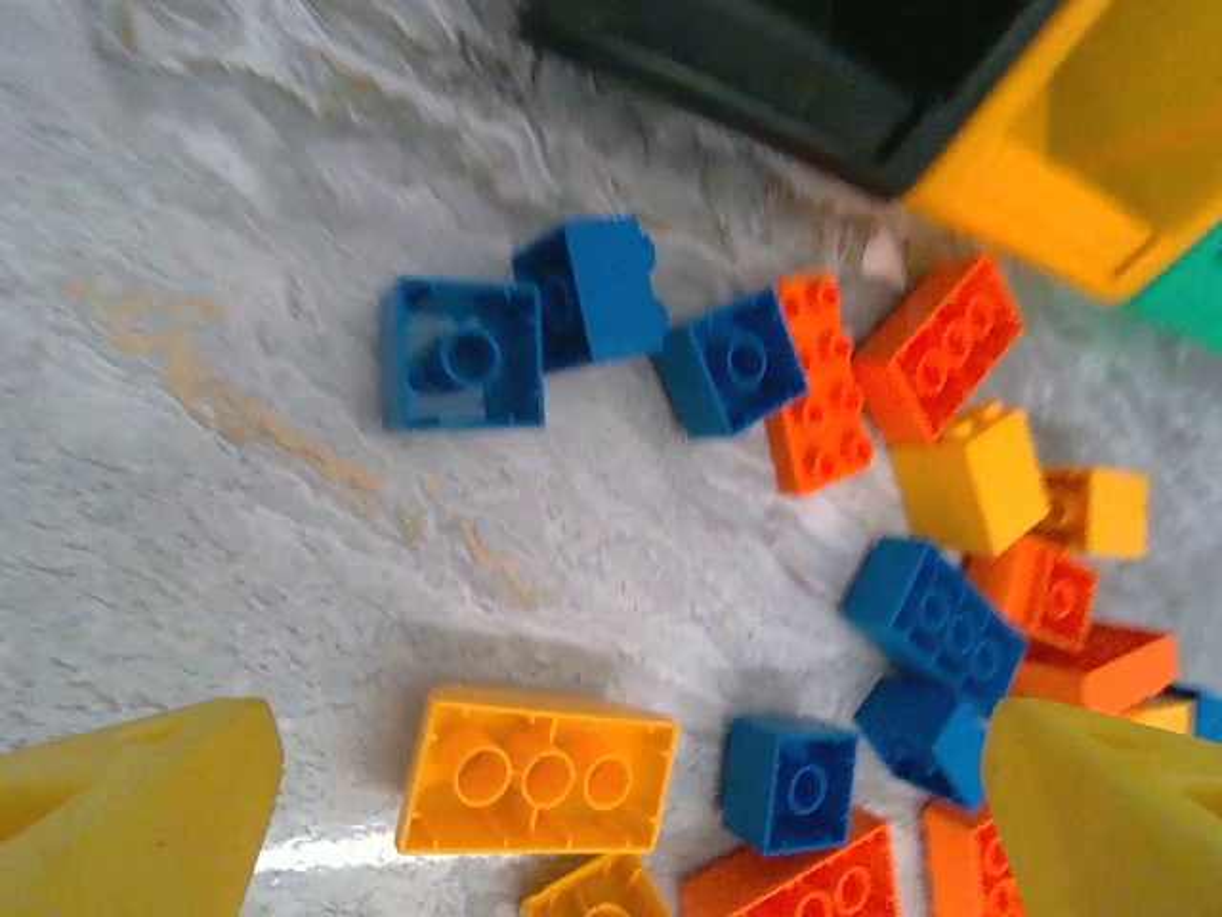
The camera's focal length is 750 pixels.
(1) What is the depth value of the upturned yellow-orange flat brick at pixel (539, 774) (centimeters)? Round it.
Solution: 17 cm
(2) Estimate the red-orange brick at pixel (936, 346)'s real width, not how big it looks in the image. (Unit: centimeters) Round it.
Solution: 4 cm
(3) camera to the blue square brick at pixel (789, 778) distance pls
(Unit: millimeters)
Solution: 206 mm
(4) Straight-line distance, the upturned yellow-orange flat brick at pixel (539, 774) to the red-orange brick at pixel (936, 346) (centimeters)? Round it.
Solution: 18 cm
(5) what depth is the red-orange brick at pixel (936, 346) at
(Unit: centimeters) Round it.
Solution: 24 cm
